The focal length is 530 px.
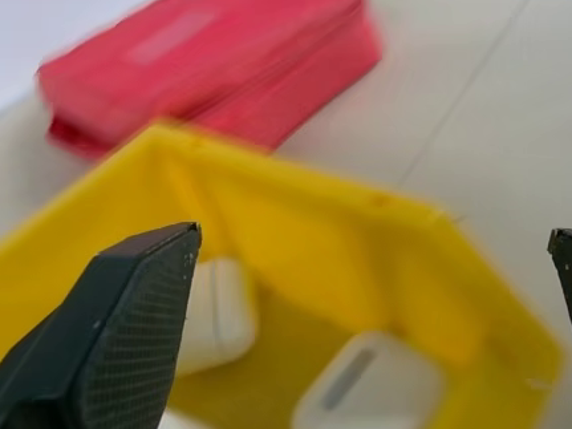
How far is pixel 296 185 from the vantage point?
0.167 m

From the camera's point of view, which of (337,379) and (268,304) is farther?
(268,304)

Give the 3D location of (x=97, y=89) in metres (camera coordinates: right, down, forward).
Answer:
(-0.117, -0.078, 0.334)

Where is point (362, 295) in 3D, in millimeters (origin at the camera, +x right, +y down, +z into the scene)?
(27, 29, 182)

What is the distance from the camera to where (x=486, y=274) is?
13.6 cm

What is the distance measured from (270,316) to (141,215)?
7.1 centimetres

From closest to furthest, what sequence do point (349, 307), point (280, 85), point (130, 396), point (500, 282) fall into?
point (130, 396), point (500, 282), point (349, 307), point (280, 85)

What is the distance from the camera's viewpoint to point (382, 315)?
0.595 ft

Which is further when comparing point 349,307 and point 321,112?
point 321,112

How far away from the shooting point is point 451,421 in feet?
0.434

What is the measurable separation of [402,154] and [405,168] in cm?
1.2

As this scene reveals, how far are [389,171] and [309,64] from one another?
0.092 m

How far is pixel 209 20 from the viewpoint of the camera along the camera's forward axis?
0.354m

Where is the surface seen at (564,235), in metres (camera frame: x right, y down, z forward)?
(0.053, 0.004, 0.094)

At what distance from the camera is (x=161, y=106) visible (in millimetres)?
292

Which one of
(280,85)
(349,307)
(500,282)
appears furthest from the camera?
(280,85)

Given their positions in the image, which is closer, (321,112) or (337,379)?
(337,379)

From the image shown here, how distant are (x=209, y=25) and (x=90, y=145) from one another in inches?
4.29

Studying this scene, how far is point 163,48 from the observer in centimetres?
34.2

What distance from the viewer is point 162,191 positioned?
23.3cm

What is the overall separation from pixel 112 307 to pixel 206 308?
0.147 m

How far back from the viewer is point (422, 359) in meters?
0.162

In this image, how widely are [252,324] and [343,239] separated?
0.208 ft
